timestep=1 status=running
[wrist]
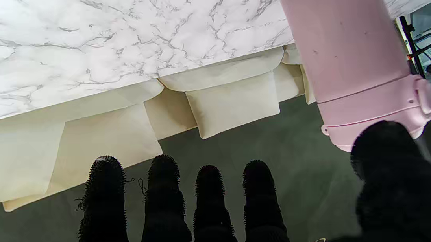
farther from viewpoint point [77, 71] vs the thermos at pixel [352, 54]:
point [77, 71]
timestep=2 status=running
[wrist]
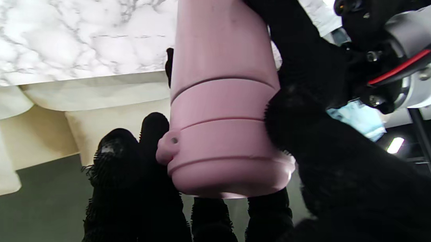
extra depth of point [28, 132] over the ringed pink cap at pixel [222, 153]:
37 cm
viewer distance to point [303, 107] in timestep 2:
8 cm
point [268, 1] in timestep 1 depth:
31 cm
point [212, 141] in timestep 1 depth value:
64 cm
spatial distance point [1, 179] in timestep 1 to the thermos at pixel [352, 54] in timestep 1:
59 cm
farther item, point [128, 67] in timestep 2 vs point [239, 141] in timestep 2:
point [128, 67] in timestep 2
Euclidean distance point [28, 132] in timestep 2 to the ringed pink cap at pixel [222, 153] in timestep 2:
55 cm
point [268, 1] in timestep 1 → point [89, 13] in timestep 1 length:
23 cm
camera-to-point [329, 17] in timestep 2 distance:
61 cm
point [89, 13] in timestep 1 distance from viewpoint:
20 cm
